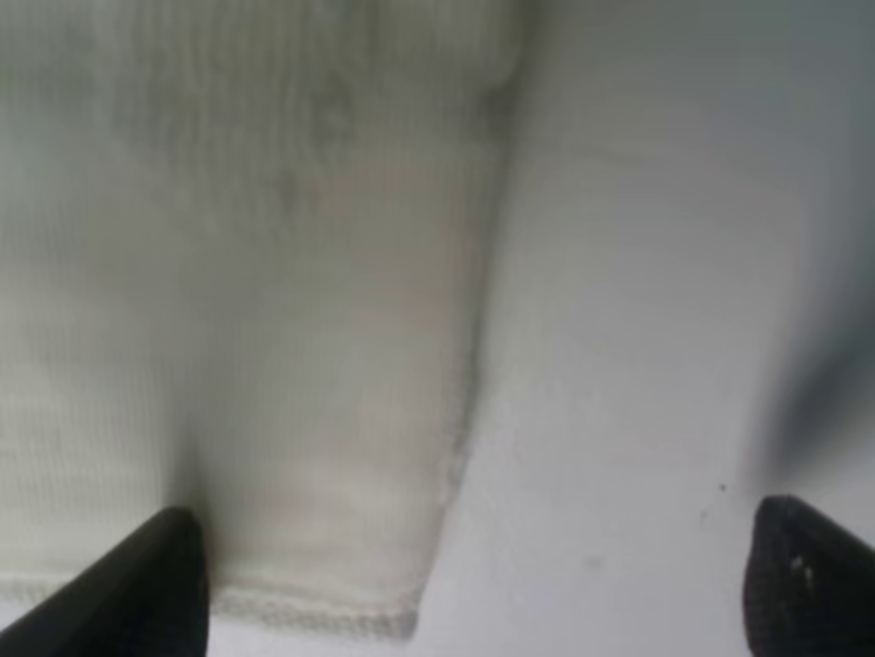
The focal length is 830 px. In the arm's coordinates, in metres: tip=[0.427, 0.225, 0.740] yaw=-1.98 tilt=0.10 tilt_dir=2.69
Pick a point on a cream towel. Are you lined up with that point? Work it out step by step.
Cream towel: pixel (274, 342)
Spot straight below the gripper: (466, 495)
Gap right in the picture ≈ -0.026 m
Gap up in the picture ≈ 0.032 m
Picture right, in the arm's axes = (cos(yaw), sin(yaw)) = (cos(-1.98), sin(-1.98)) = (-0.398, -0.917)
Picture up, in the arm's axes = (-sin(yaw), cos(yaw)) = (0.917, -0.398)
Move = gap right × picture right + gap up × picture up = -0.026 × (-0.398, -0.917) + 0.032 × (0.917, -0.398) = (0.040, 0.011) m
Goal = tip + move = (0.427, 0.225) + (0.040, 0.011) = (0.467, 0.236) m
Length of the move = √(0.040² + 0.011²) = 0.041 m
Lined up (within 0.02 m)? 0.041 ≥ 0.02, so no
